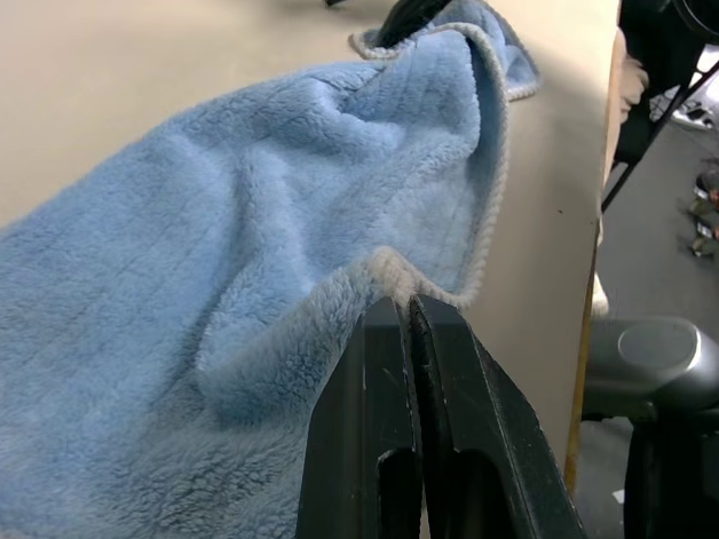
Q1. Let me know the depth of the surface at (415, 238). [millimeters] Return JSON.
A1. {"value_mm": 181}

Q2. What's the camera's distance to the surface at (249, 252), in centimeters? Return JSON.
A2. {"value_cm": 15.6}

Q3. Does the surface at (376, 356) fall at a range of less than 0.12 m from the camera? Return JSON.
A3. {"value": true}

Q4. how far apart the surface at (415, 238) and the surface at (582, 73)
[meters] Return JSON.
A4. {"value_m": 0.312}

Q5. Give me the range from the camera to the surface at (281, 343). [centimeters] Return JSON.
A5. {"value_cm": 11.2}

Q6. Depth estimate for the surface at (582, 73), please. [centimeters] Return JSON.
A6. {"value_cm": 38.8}

